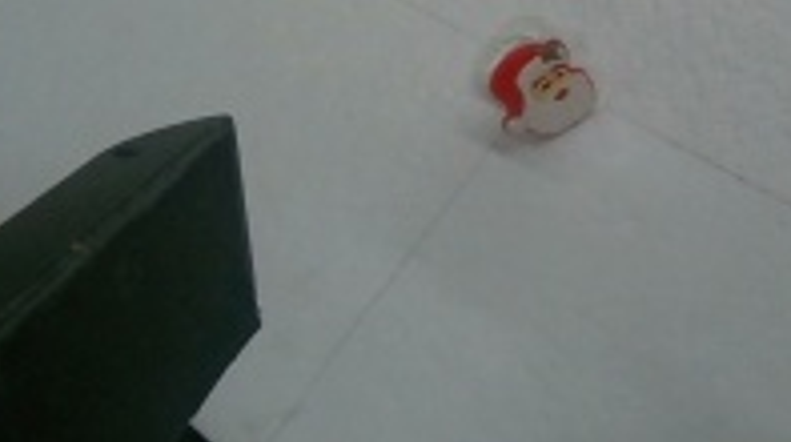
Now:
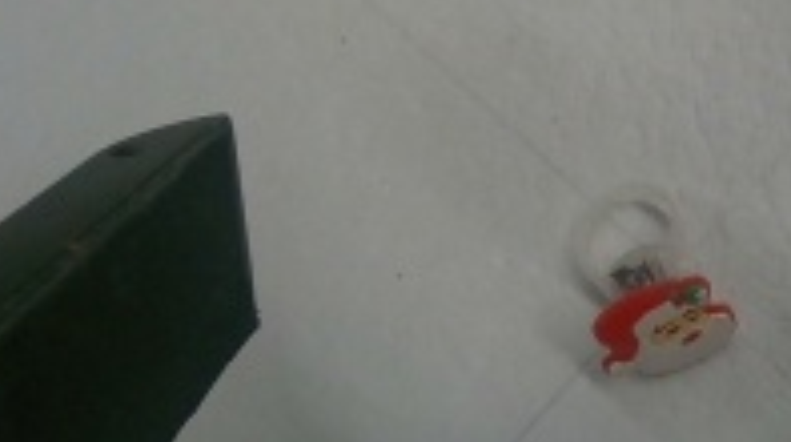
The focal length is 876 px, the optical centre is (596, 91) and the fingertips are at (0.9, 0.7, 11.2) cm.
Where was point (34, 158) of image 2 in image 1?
[47, 107]
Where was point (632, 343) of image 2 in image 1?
[519, 97]
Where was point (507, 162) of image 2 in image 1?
[421, 30]
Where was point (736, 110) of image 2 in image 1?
out of view
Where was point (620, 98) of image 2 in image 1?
out of view
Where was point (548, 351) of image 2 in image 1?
[465, 142]
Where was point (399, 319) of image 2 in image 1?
[352, 145]
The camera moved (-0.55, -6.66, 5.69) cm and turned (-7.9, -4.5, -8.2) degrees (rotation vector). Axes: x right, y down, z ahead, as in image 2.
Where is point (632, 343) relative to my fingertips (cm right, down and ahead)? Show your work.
Match in image 1: (519, 97)
Lens distortion: small
Corrected for the turn = (519, 97) rotated by (7.9, 4.5, 8.2) degrees = (596, -30)
Shift in y = -30 - 343 = -373 px
Pixels from centre = -30 - 91 = -121 px
Depth = (focal length · move down - pixels from centre · move ahead) / shift = (876 · (-6.66) - (-121) · 5.69) / (-373) = (-5834.16 - (-688.49)) / (-373) = -5145.67 / (-373) = 13.8 cm
Right of the camera = (x - centre x) · depth / focal length = (632 - 596) · 13.8 / 876 = 0.6 cm
Down from the camera = (y - centre y) · depth / focal length = (343 - 91) · 13.8 / 876 = 4.0 cm
From the fingertips = (right, down, depth) - fingertips = (0.6, 4.0, 13.8) - (0.9, 0.7, 11.2) = (-0.3, 3.3, 2.6) cm
If I closed now, would that point be between the fingertips? no
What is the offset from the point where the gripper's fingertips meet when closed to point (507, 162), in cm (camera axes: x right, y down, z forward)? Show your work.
Match in image 1: (421, 30)
Lens distortion: small
Corrected for the turn = (421, 30) rotated by (7.9, 4.5, 8.2) degrees = (508, -111)
Shift in y = -111 - 162 = -273 px
Pixels from centre = -111 - 91 = -202 px
Depth = (focal length · move down - pixels from centre · move ahead) / shift = (876 · (-6.66) - (-202) · 5.69) / (-273) = (-5834.16 - (-1149.38)) / (-273) = -4684.78 / (-273) = 17.2 cm
Right of the camera = (x - centre x) · depth / focal length = (507 - 596) · 17.2 / 876 = -1.7 cm
Down from the camera = (y - centre y) · depth / focal length = (162 - 91) · 17.2 / 876 = 1.4 cm
From the fingertips = (right, down, depth) - fingertips = (-1.7, 1.4, 17.2) - (0.9, 0.7, 11.2) = (-2.6, 0.7, 6.0) cm
If I closed now, would that point be between the fingertips? no
